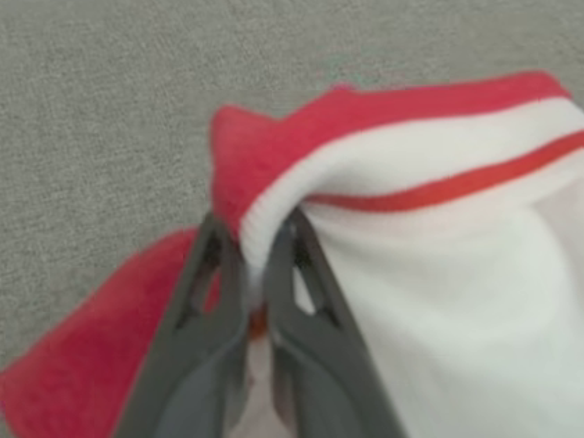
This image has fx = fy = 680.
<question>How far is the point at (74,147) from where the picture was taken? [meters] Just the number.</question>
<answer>0.212</answer>
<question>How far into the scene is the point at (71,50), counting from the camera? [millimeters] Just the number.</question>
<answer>233</answer>
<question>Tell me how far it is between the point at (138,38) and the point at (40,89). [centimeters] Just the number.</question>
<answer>4.1</answer>
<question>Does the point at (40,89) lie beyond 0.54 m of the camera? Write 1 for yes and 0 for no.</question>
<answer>0</answer>
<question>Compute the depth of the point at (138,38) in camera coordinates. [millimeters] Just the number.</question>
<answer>241</answer>
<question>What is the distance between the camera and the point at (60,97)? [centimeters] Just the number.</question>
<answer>22.2</answer>
